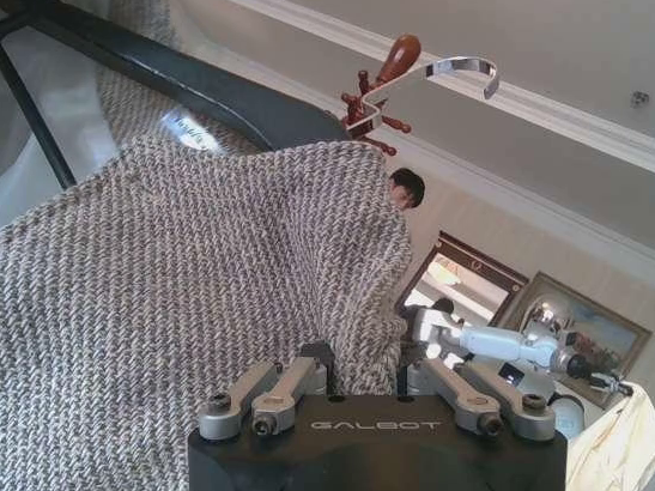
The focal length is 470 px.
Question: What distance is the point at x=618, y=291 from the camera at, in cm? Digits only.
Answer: 321.4

